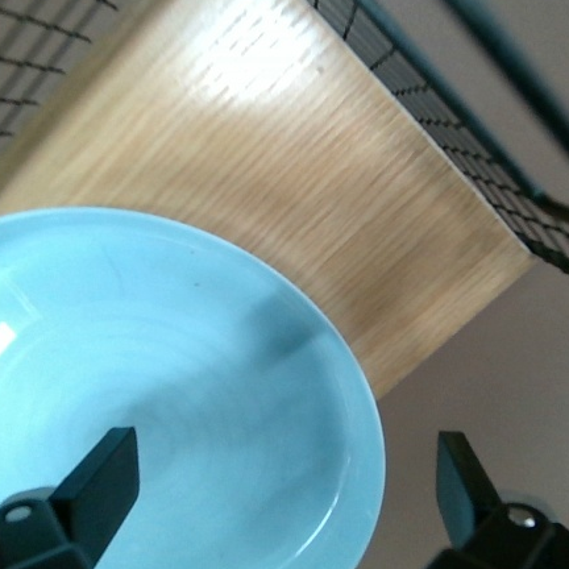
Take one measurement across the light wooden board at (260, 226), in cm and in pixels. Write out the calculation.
Actual size ≈ 15.1 cm
Edge pixels: (73, 68), (421, 361)
Apparent size = sqrt((421 - 73)^2 + (361 - 68)^2) = 455 px
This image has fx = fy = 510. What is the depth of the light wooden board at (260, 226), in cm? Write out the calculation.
Distance from the camera = focal length * actual size / apparent size = 510 * 15.1 / 455 = 16.9 cm
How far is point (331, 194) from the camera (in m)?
0.170
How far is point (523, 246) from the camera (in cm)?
17.7
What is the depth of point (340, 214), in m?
0.172
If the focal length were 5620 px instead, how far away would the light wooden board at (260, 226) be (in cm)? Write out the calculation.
Distance from the camera = focal length * actual size / apparent size = 5620 * 15.1 / 455 = 186.5 cm
